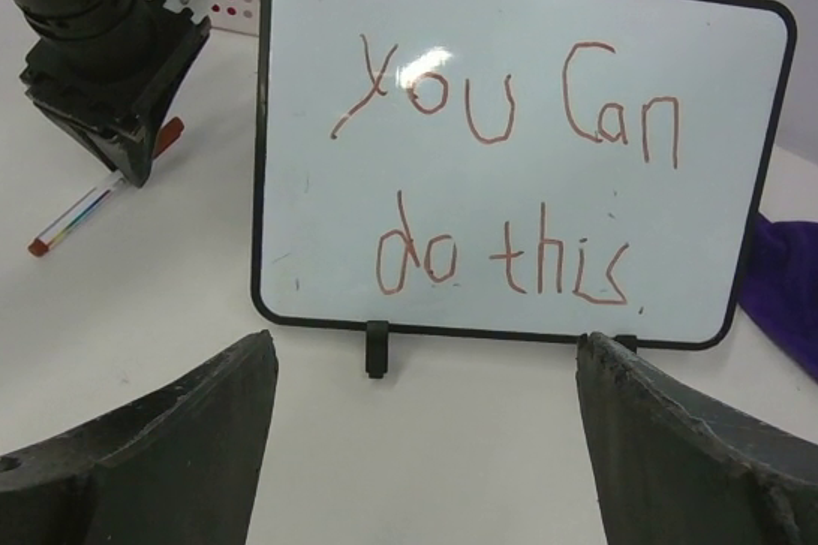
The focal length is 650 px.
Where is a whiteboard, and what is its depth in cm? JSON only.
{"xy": [520, 113], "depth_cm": 36.2}
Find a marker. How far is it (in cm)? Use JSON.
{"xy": [114, 183], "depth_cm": 45.2}
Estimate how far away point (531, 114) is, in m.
0.363
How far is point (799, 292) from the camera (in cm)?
48.4
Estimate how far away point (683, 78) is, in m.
0.365
